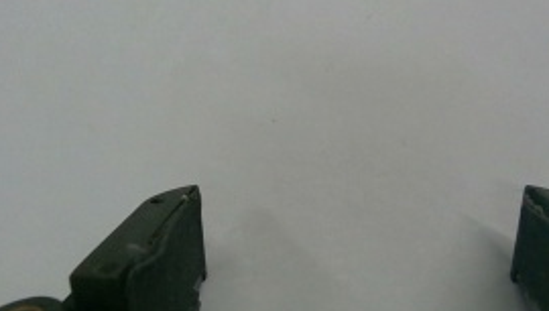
Q1. Is the surface at (68, 43) at less than 30 centimeters from the camera? Write 1 for yes and 0 for no.
A1. 1

Q2. I need to know: is the surface at (409, 283) over 6 centimeters from the camera? Write 1 for yes and 0 for no.
A2. 1

Q3. how far away is the surface at (68, 204) from the camera in this shot
Give it in centimetres. A rough figure will do.
A3. It's 12 centimeters away.

Q4. the depth at the surface at (454, 149)? Give it in centimetres. A rough figure will do.
A4. Maybe 12 centimeters.

Q5. If I'm looking through this camera, how far away is the surface at (456, 23)? Give it in centimetres. A rough figure will do.
A5. Looks like 15 centimeters.

Q6. Where along the depth axis is the surface at (110, 25), counting from the camera? Give it in centimetres. A rough figure will do.
A6. Depth: 16 centimeters.

Q7. Depth reading at the surface at (129, 31)? Give it in centimetres. A rough figure will do.
A7. About 16 centimeters.

